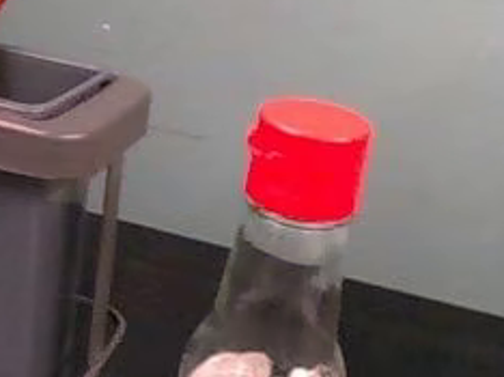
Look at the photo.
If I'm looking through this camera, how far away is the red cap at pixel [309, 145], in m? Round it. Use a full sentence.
The camera is separated from the red cap at pixel [309, 145] by 0.20 metres.

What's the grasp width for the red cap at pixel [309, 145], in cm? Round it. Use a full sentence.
The true width of the red cap at pixel [309, 145] is 3 centimetres.

